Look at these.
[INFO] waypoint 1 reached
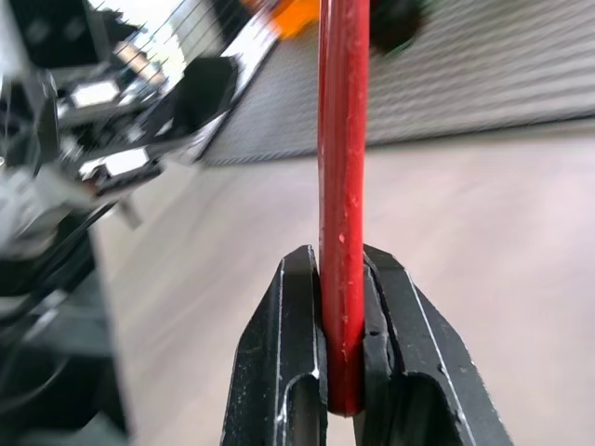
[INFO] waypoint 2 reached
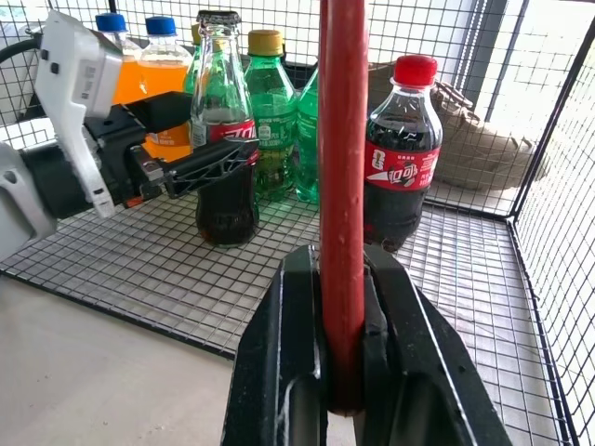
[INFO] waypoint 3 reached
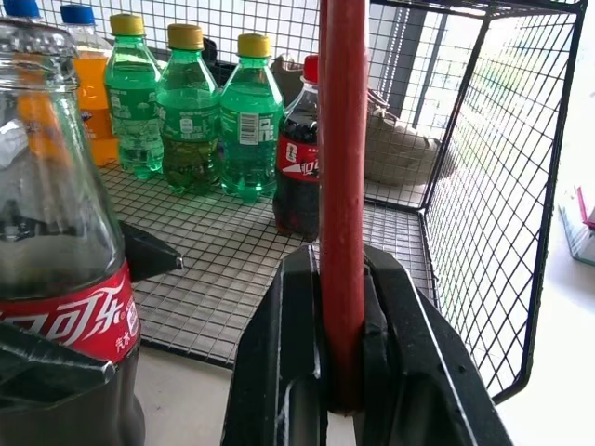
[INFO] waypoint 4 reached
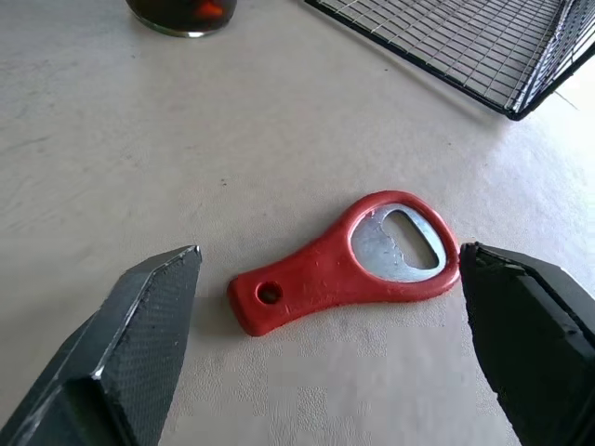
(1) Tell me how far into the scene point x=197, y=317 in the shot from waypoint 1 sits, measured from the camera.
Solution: 27.0 centimetres
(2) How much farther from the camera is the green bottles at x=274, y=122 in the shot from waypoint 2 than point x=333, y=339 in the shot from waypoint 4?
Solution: 20.7 centimetres
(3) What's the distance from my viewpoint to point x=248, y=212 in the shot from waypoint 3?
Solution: 36.4 centimetres
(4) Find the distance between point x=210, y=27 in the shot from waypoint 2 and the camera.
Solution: 25.1 centimetres
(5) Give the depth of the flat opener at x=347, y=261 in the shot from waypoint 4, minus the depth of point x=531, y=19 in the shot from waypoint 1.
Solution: -7.5 centimetres
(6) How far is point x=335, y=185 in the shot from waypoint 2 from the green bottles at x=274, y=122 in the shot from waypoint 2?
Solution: 27.9 centimetres
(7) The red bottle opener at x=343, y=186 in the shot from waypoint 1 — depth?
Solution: 6.3 centimetres
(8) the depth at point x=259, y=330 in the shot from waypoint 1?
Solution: 6.7 centimetres
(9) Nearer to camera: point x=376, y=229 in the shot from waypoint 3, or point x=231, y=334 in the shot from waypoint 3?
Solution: point x=231, y=334 in the shot from waypoint 3
